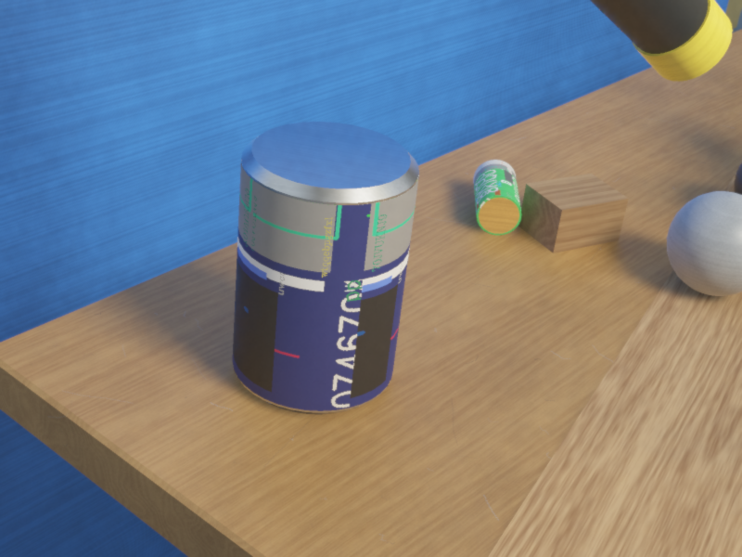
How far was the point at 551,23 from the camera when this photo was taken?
1.028 metres

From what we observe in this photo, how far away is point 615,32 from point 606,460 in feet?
2.453

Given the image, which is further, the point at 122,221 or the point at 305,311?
the point at 122,221

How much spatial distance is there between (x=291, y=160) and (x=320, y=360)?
8.5 cm

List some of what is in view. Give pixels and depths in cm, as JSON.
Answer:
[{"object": "block", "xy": [572, 213], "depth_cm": 63.1}, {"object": "can", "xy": [321, 265], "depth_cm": 44.6}]

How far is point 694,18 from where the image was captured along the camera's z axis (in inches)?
14.66

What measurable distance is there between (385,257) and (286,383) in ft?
0.235

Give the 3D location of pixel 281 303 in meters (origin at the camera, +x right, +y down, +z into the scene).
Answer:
(-0.037, 0.010, 0.459)

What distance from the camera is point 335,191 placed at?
433 millimetres

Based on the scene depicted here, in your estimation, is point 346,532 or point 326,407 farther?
point 326,407

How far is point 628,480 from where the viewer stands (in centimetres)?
47.1

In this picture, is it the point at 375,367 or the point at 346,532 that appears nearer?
the point at 346,532

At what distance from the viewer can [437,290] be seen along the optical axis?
1.940 ft

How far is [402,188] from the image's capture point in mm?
447

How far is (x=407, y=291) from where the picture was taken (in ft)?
1.927

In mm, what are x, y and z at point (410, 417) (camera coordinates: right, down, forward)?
(17, 61, 494)

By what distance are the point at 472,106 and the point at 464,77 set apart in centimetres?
3.7

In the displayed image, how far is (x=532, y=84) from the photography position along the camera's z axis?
3.434ft
